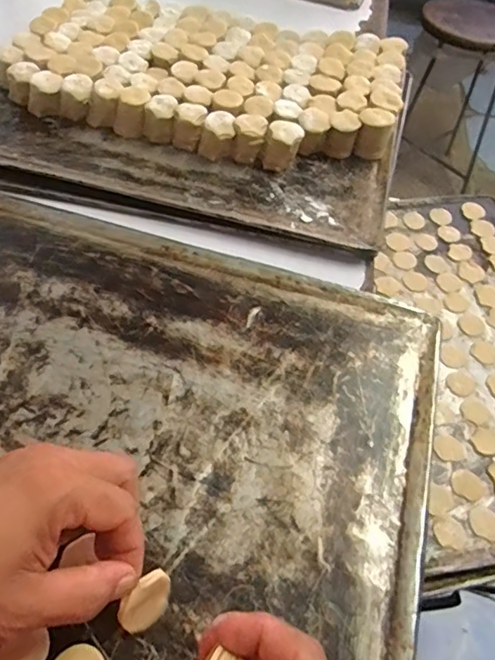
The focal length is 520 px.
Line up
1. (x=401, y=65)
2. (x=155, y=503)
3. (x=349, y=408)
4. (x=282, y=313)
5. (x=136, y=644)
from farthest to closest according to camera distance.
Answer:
(x=401, y=65), (x=282, y=313), (x=349, y=408), (x=155, y=503), (x=136, y=644)

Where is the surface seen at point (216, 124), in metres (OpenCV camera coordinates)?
(-0.031, -0.203, 0.494)

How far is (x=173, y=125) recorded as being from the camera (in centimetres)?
51.1

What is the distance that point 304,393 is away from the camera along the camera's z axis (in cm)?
38.9

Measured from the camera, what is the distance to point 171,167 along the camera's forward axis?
20.18 inches

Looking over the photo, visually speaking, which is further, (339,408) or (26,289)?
(26,289)

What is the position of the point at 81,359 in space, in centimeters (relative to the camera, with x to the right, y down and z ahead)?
(-12.6, 2.2, 39.6)

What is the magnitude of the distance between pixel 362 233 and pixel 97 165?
0.877 ft

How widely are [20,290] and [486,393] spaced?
1.614ft

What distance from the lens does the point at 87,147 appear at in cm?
51.8

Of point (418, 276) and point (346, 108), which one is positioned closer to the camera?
point (346, 108)

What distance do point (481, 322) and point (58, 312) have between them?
0.49 m

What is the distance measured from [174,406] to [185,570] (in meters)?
0.10

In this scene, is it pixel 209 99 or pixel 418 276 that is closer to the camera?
pixel 209 99

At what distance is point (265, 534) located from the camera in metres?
0.34

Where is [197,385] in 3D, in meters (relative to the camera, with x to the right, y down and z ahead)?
(-0.037, 0.040, 0.390)

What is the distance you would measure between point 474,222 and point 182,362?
1.723ft

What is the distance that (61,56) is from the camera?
53.9 cm

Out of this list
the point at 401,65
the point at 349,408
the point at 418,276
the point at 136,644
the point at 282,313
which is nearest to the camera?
the point at 136,644

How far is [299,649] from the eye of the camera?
0.24 metres

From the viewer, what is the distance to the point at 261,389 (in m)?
0.39

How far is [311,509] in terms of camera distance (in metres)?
0.34

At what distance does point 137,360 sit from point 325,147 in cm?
30.2
